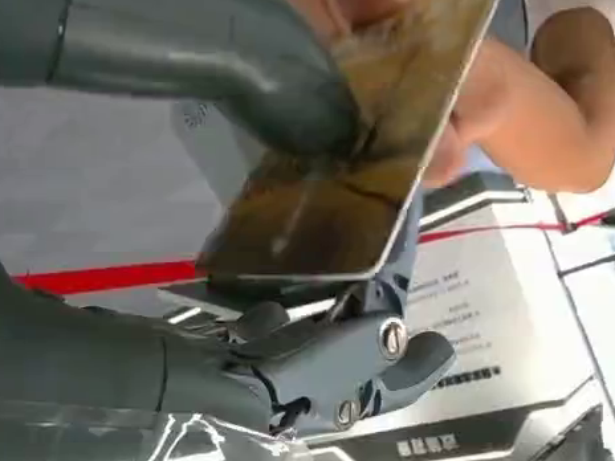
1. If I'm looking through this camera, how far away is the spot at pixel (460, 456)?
5246 mm
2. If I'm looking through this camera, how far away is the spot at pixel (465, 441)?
5244 mm
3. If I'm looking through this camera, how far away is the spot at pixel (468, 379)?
5262 mm
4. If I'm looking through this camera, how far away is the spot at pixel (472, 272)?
5346 mm
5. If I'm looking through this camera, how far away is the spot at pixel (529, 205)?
5441 mm
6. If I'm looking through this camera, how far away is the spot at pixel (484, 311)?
5247 mm
